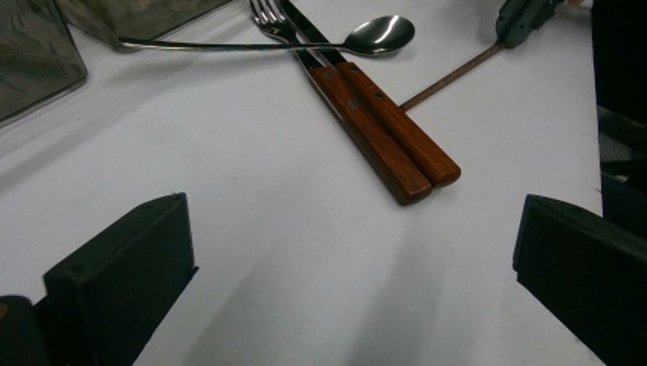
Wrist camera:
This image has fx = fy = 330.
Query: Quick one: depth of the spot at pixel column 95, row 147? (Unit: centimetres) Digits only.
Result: 14.6
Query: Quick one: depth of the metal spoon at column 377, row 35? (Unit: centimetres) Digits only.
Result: 22.4
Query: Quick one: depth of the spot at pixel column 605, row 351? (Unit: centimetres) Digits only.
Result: 6.3
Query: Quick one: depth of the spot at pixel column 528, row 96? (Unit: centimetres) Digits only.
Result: 22.9
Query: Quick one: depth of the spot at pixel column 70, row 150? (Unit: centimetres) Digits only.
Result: 14.3
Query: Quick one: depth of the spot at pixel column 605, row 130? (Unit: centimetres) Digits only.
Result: 104.7
